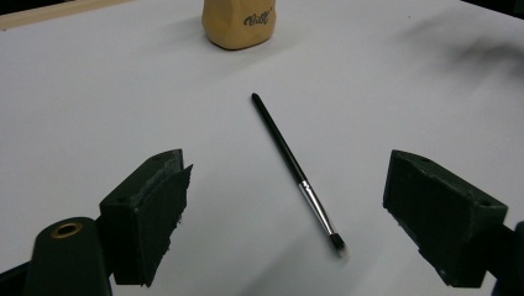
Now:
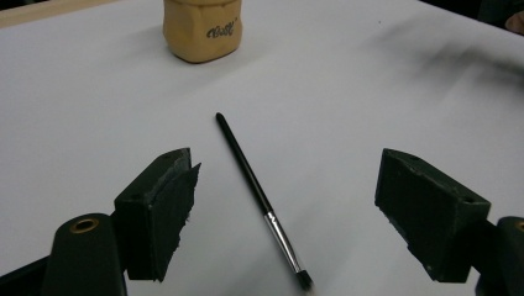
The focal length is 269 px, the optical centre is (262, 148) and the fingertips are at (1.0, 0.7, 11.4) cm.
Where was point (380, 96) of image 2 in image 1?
[408, 88]
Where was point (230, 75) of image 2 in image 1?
[264, 62]
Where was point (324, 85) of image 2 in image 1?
[354, 74]
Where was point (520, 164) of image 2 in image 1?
out of view
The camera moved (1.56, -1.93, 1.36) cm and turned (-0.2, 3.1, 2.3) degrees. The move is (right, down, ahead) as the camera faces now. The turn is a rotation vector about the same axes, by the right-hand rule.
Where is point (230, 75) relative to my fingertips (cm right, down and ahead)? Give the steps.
Same point in image 1: (264, 62)
Lens distortion: small
With the camera's turn undone = (264, 62) rotated by (0.2, -3.1, -2.3) degrees = (246, 61)
Disparity in x = 246 - 230 = 16 px
Pixels from centre = 246 - 262 = -16 px
Depth = (focal length * move right - pixels from centre * move ahead) / disparity = (269 * 1.56 - (-16) * 1.36) / 16 = (419.64 - (-21.76)) / 16 = 441.4 / 16 = 27.6 cm
Right of the camera = (x - centre x) * depth / focal length = (230 - 262) * 27.6 / 269 = -3.3 cm
Down from the camera = (y - centre y) * depth / focal length = (75 - 148) * 27.6 / 269 = -7.5 cm
From the fingertips = (right, down, depth) - fingertips = (-3.3, -7.5, 27.6) - (1.0, 0.7, 11.4) = (-4.3, -8.2, 16.2) cm
Between the fingers? no
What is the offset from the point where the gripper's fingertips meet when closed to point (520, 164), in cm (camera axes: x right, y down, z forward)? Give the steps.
Same point in image 1: out of view, so can't triangulate
Depth ≈ 24.3 cm
Right of the camera ≈ 23.6 cm
Down from the camera ≈ 1.5 cm
From the fingertips = (right, down, depth) - fingertips = (23.6, 1.5, 24.3) - (1.0, 0.7, 11.4) = (22.6, 0.8, 12.9) cm
Between the fingers? no
